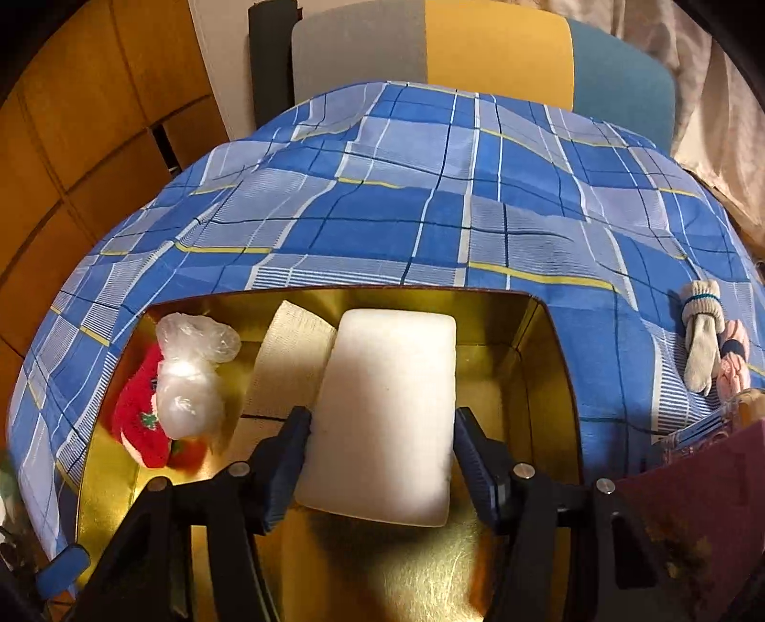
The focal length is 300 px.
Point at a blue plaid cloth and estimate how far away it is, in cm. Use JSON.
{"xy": [376, 182], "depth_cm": 34.3}
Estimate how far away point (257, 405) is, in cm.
13.3
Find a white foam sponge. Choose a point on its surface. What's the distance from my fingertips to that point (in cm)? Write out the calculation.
Where the fingertips would meet: pixel (382, 415), depth ≈ 12.9 cm
White foam sponge: pixel (378, 452), depth ≈ 10.3 cm
Ahead = object depth - fingertip depth = 10.3 - 12.9 = -2.6 cm
Right of the fingertips ≈ -0.2 cm
Down from the fingertips ≈ 0.7 cm
Total distance = √(ahead² + right² + down²) = √((-2.6)² + (-0.2)² + 0.7²) = 2.7 cm
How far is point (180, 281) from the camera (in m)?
0.267
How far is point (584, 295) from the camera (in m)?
0.188
